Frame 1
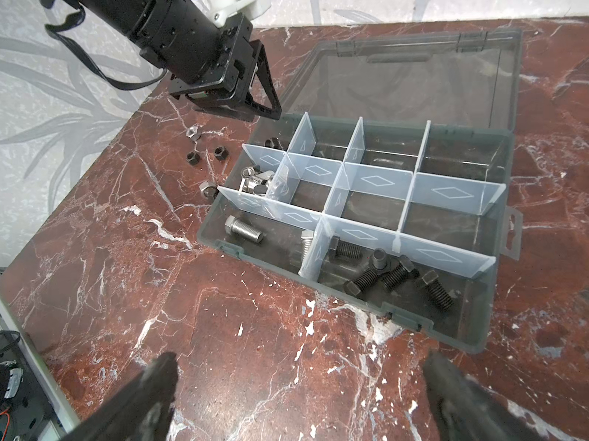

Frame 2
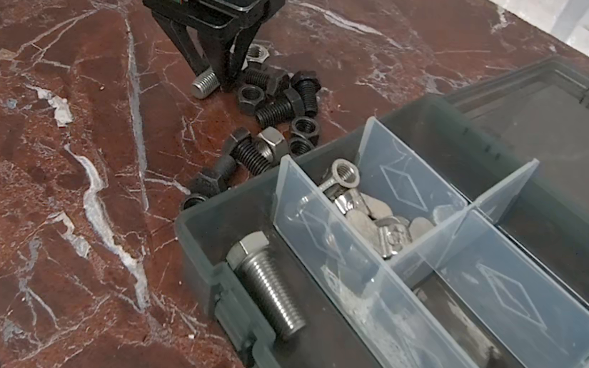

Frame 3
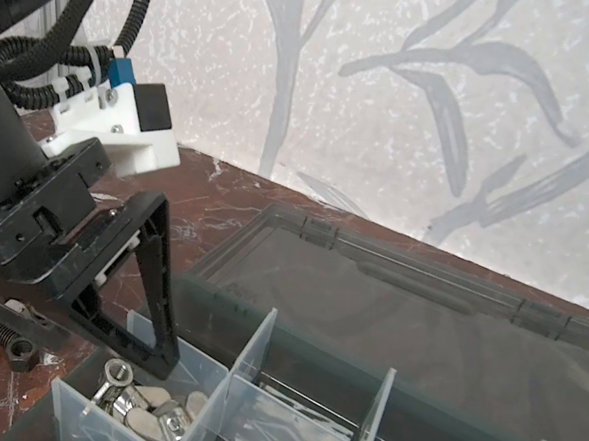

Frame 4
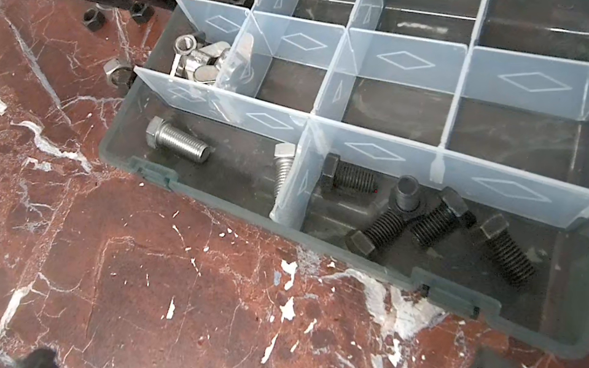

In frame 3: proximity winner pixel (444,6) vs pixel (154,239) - pixel (154,239)
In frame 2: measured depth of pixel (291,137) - 0.343 metres
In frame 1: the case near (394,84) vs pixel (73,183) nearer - the case near (394,84)
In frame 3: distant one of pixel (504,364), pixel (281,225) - pixel (281,225)
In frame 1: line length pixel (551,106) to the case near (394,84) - 0.185 metres
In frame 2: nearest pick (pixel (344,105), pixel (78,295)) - pixel (78,295)
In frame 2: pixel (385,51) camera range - 0.452 metres
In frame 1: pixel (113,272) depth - 0.394 metres
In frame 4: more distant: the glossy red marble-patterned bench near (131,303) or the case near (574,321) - the glossy red marble-patterned bench
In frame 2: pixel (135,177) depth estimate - 0.308 metres
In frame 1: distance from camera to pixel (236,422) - 0.249 metres
